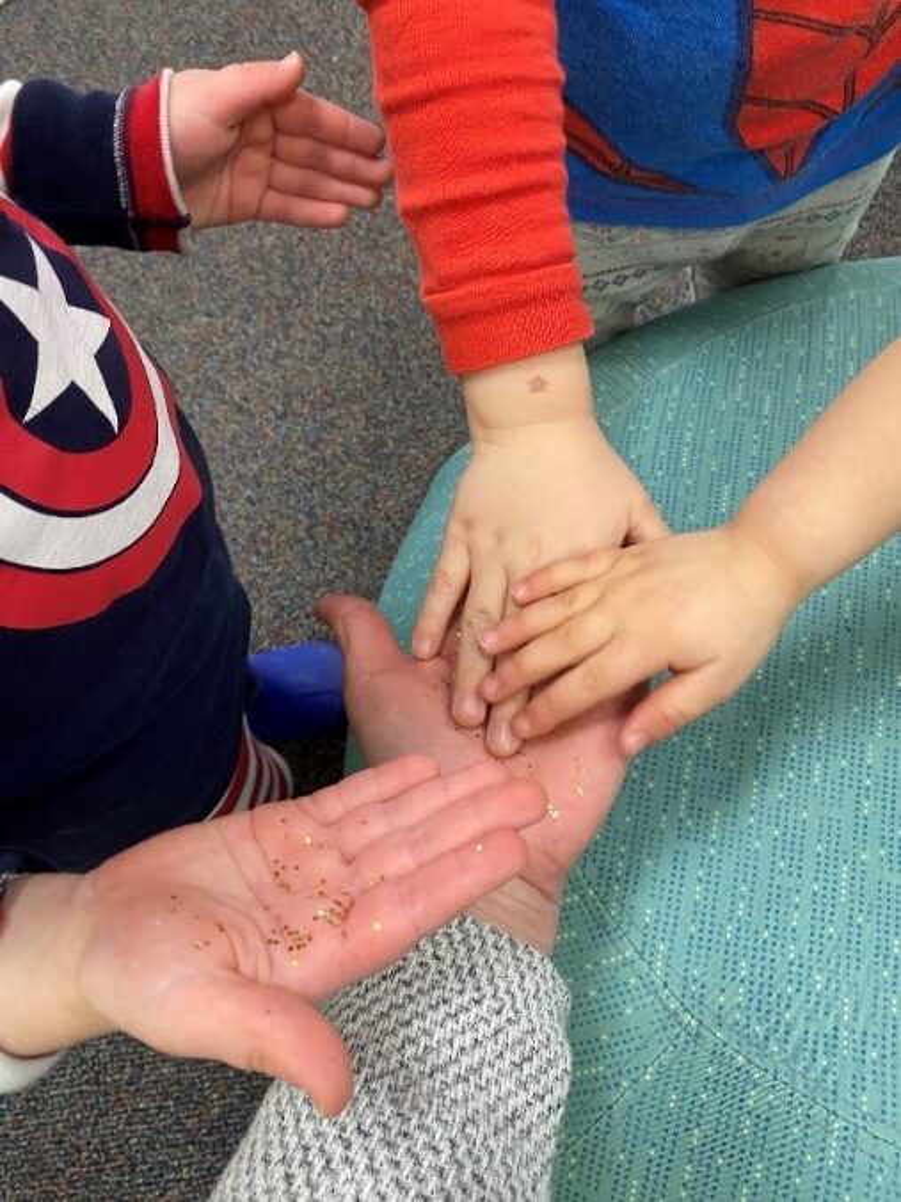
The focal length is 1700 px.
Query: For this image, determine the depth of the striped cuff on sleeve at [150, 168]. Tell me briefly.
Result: Approximately 659 mm.
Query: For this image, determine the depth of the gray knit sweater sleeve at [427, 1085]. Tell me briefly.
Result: Approximately 550 mm.
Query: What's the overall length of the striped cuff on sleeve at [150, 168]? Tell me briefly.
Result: I'd guess 64 mm.
